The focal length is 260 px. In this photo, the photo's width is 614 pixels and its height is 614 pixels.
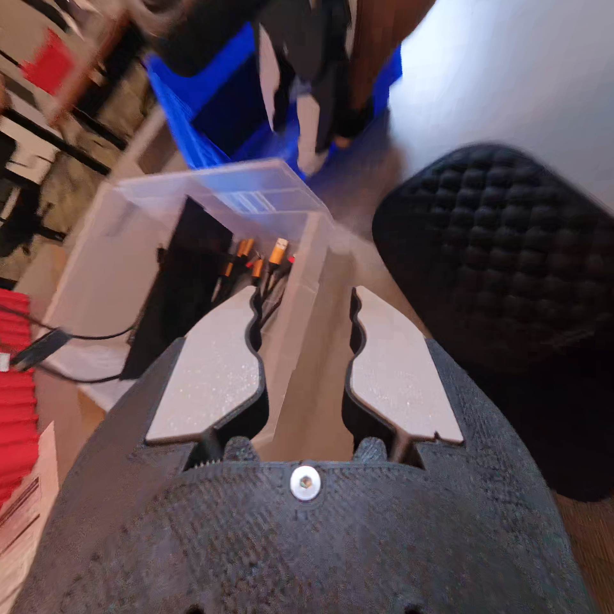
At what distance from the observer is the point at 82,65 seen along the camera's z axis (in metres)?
1.154

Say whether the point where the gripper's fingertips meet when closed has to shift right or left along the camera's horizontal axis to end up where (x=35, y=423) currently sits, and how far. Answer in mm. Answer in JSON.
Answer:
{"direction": "left", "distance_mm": 422}

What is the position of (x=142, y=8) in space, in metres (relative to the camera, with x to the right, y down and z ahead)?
(-0.064, -0.117, 0.101)

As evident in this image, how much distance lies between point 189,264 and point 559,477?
338mm

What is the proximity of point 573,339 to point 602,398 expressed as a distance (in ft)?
0.115

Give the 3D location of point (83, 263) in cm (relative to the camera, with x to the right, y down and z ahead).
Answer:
(-27.1, -5.2, 31.3)

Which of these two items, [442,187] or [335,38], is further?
[442,187]

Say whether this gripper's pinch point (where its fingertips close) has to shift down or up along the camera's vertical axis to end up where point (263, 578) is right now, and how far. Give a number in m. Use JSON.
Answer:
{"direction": "down", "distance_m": 0.050}

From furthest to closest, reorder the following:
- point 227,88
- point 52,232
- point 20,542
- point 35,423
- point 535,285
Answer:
point 52,232 > point 35,423 > point 20,542 > point 227,88 > point 535,285

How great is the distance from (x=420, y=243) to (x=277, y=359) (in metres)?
0.149

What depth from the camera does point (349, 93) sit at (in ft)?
0.544

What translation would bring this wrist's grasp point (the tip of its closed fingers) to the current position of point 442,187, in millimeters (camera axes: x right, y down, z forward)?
(110, -88, 65)

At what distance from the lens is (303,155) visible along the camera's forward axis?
0.753ft

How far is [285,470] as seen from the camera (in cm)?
5.2

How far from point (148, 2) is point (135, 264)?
1.072ft

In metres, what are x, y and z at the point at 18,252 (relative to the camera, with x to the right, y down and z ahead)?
(-3.536, -0.671, 3.153)

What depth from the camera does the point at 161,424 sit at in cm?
6.4

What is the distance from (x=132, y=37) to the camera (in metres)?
1.220

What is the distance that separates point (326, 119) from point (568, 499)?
0.275 m

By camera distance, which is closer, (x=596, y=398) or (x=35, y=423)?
(x=596, y=398)

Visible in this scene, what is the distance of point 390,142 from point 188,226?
0.750 feet

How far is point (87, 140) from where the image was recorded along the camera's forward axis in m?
3.088

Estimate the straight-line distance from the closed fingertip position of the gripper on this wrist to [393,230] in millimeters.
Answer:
119

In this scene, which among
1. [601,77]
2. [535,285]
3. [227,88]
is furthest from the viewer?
[227,88]

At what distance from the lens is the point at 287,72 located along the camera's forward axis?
0.658 ft

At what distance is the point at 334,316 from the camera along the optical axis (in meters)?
0.245

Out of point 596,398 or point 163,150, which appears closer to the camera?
point 596,398
